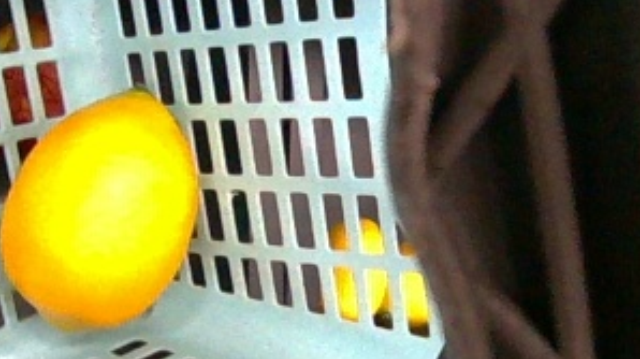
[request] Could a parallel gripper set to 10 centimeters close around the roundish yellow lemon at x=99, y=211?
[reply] Yes.
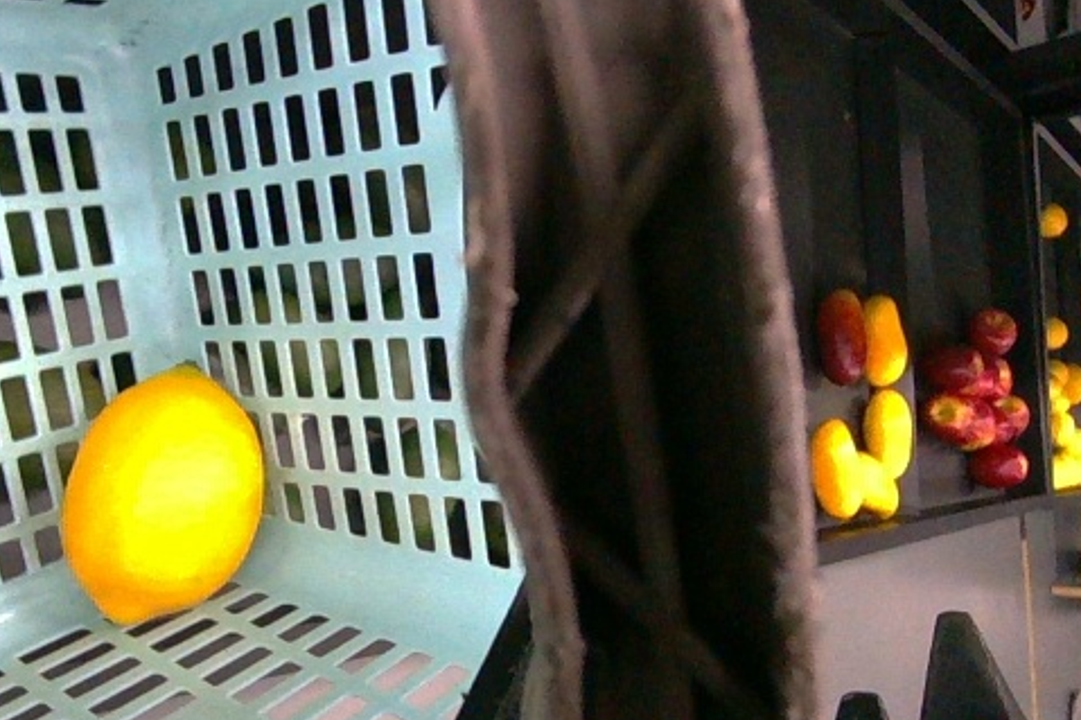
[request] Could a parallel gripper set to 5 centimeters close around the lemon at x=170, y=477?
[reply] No.
